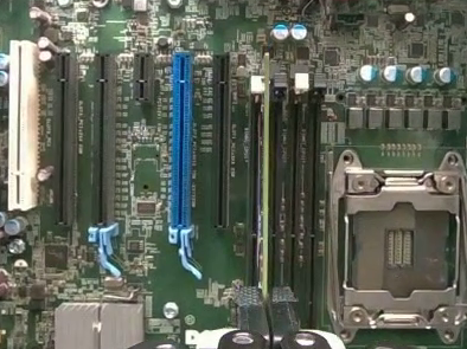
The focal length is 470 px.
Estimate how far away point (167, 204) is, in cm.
24.8
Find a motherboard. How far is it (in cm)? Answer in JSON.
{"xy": [187, 142], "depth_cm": 24.1}
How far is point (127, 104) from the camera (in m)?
0.25
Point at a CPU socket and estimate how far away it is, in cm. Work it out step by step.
Position in the image: (401, 231)
Endpoints: (399, 327), (401, 170)
Span in the image = √((401 - 399)² + (327 - 170)²) = 157 px
Physical span ≈ 8.3 cm
Distance = focal length · physical span / span in the image = 470 · 8.3 / 157 = 24.8 cm
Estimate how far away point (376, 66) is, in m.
0.25
